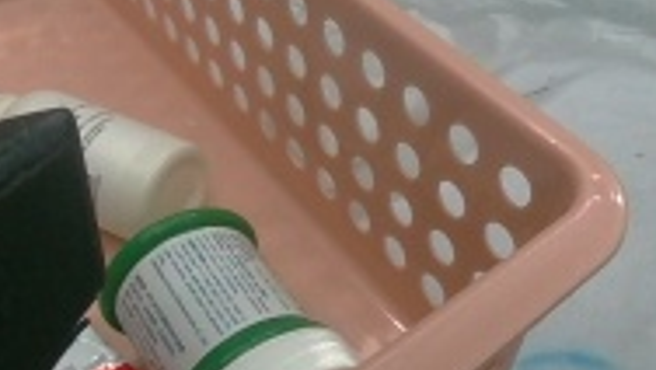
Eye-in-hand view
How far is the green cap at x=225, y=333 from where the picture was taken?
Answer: 157 millimetres.
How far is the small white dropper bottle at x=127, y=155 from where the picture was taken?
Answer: 205 millimetres.
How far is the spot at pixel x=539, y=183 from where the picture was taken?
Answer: 138 millimetres.
